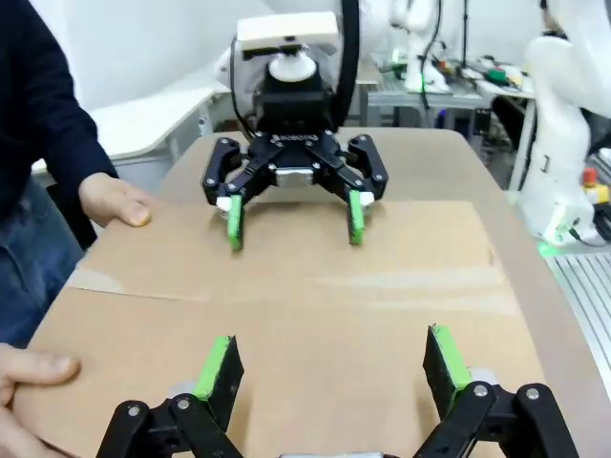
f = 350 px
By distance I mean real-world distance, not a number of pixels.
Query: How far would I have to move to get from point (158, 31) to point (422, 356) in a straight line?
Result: Estimated: 235.4 centimeters.
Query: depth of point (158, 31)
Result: The depth is 181.6 centimeters.
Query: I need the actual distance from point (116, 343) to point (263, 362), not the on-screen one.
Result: Close to 10.1 centimeters.
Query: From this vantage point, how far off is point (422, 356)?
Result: It's about 18.2 centimeters away.
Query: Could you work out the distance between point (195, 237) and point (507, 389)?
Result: I'd say 25.6 centimeters.
